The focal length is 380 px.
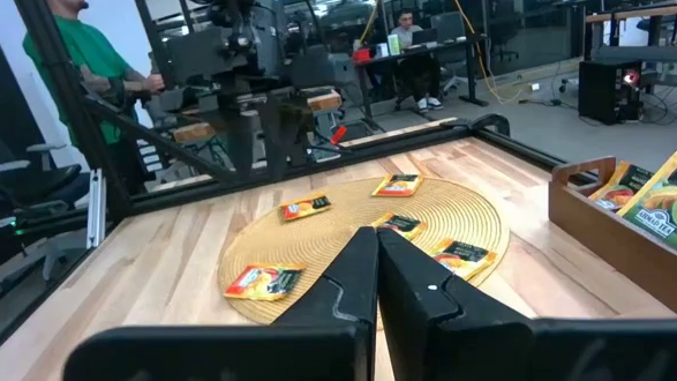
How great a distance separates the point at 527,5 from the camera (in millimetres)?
4113

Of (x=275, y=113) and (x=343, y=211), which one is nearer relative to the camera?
(x=275, y=113)

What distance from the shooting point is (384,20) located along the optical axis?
12.254 ft

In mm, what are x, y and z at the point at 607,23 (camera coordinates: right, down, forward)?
(2400, -1486, 3233)

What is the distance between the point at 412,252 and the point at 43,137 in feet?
12.910

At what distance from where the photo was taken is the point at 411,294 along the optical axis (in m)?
0.069

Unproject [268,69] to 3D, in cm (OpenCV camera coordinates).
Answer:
(-6.2, -10.7, 33.1)

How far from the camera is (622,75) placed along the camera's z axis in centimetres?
279.1

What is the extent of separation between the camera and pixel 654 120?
2.733m

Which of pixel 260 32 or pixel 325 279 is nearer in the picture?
pixel 325 279

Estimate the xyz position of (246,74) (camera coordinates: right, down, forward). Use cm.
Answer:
(-8.1, -10.2, 32.8)

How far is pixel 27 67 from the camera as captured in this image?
10.121 ft

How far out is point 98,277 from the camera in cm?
53.9

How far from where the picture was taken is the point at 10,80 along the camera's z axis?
298.0cm

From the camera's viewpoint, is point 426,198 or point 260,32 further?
point 426,198

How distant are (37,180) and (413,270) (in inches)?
122.05

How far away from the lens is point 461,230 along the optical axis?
0.450m

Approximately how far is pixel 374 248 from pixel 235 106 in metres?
0.296

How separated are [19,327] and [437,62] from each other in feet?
13.084

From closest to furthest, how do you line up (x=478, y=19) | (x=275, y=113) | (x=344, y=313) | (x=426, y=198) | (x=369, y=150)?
(x=344, y=313), (x=275, y=113), (x=426, y=198), (x=369, y=150), (x=478, y=19)

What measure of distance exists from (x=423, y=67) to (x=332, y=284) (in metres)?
4.122

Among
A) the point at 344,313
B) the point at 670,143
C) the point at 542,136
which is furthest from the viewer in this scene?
the point at 542,136

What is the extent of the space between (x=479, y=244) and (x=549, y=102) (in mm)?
3842
